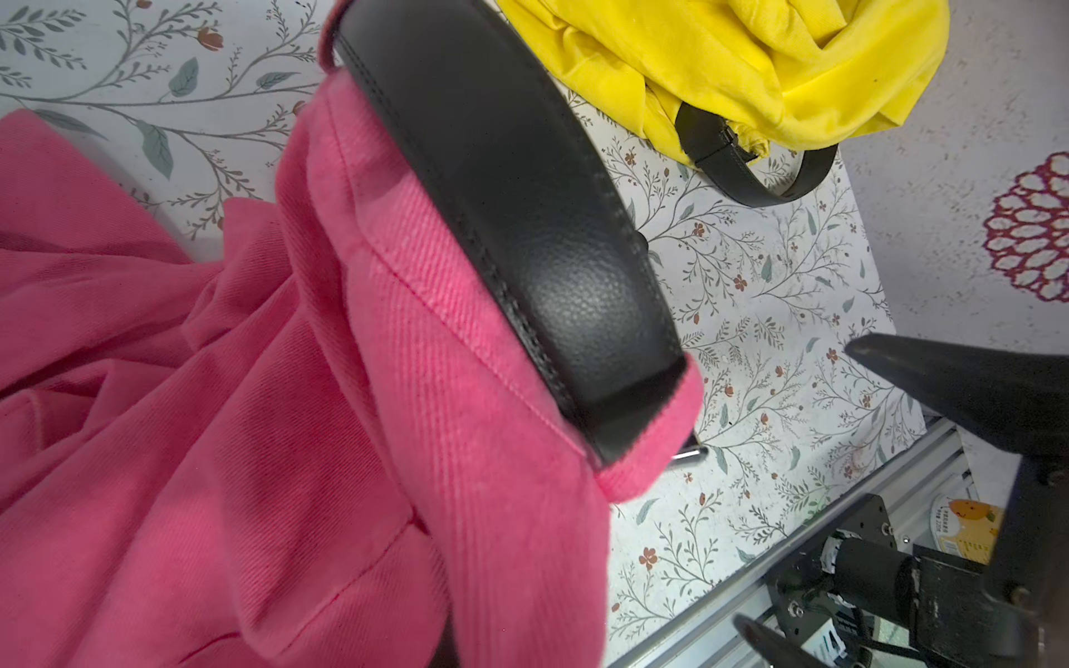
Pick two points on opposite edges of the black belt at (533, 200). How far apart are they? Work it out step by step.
Actual span ≈ 3.2 cm
Opposite edges: (461, 245), (599, 160)
Apparent span = sqrt((599 - 461)^2 + (245 - 160)^2) = 162 px
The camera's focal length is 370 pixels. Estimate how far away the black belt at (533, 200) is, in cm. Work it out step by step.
Distance = focal length * actual span / apparent span = 370 * 3.2 / 162 = 7.3 cm
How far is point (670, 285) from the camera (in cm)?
38.1
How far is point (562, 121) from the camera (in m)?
0.08
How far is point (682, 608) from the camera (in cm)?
34.8
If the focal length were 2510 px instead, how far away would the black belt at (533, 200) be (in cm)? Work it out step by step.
Distance = focal length * actual span / apparent span = 2510 * 3.2 / 162 = 49.6 cm
